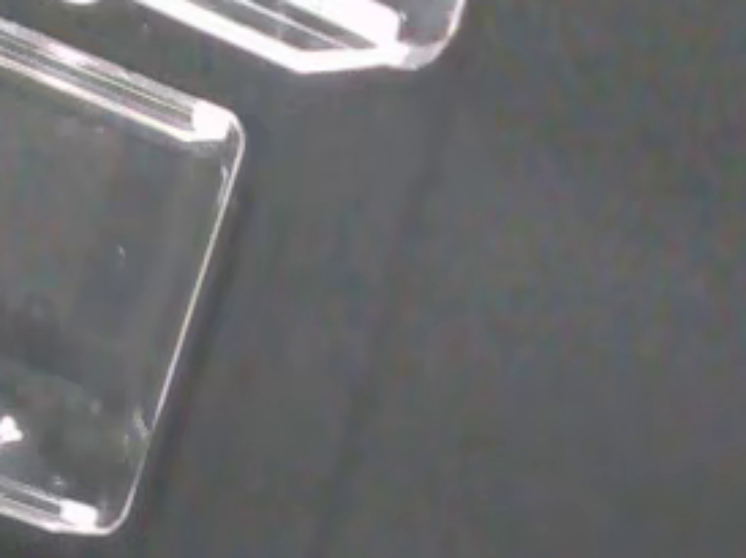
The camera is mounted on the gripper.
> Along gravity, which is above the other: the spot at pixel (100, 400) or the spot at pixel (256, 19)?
The spot at pixel (256, 19).
